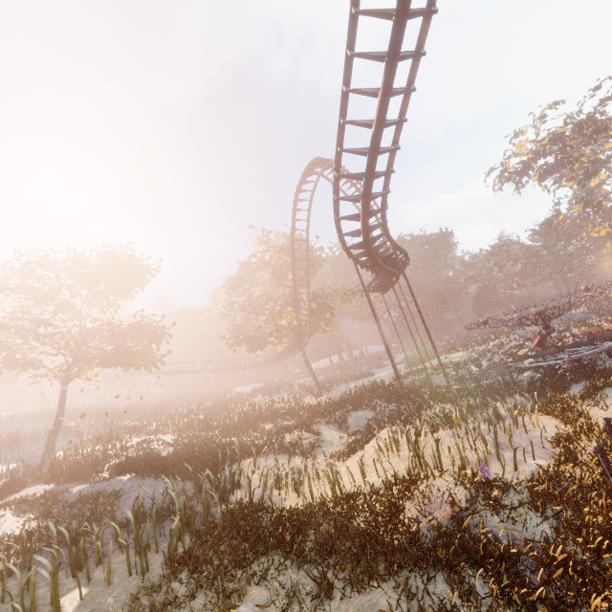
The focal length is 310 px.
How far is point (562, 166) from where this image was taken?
37938 millimetres

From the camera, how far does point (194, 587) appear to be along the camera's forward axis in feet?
19.9

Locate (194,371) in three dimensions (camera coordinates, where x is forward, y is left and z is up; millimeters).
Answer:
(48188, 17543, -10315)

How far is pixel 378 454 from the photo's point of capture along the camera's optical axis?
495 inches

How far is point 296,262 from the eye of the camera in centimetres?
3606

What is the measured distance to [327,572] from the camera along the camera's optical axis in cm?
696

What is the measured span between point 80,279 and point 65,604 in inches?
805

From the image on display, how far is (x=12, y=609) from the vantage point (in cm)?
657

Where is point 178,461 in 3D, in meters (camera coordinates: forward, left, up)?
(16.47, 6.87, -8.36)

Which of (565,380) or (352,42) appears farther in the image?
(565,380)

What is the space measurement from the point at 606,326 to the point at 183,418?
34463 millimetres

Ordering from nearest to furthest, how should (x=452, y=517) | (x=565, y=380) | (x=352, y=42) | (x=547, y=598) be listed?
(x=547, y=598), (x=452, y=517), (x=352, y=42), (x=565, y=380)

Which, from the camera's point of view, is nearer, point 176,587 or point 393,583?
point 393,583

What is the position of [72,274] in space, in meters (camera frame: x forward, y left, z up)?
(21.45, 16.39, 2.18)

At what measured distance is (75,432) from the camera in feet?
95.4

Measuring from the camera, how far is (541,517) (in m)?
7.14

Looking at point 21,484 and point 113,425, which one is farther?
point 113,425

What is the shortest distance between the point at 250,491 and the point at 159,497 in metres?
4.71

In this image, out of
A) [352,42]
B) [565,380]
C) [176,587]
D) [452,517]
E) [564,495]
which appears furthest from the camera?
[565,380]

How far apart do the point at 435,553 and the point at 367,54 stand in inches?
483

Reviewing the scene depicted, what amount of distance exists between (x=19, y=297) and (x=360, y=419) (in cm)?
2415

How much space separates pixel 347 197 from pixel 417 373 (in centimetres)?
2407

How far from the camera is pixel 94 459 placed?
1912cm
